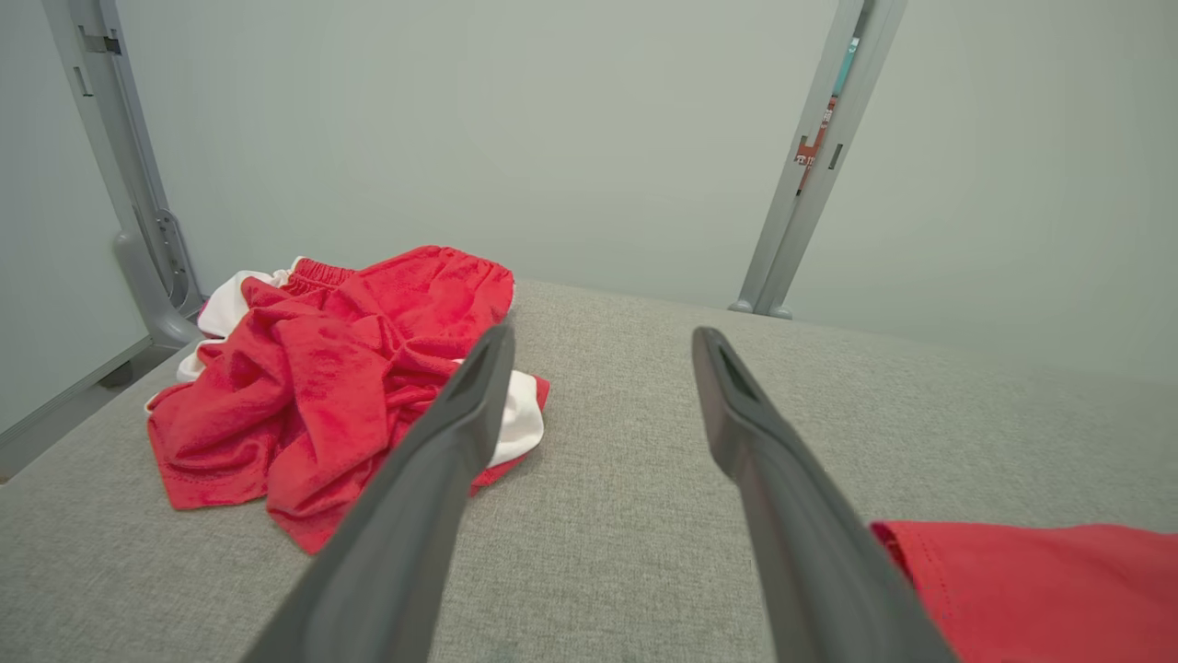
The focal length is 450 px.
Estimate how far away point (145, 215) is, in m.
0.696
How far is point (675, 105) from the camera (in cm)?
59.8
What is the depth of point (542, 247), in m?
0.715
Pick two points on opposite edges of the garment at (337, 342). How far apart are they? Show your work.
True size ~ 19.0 cm
Edges: (208, 505), (410, 251)
Size in pixels = sqrt((410 - 208)**2 + (505 - 251)**2) = 325 px
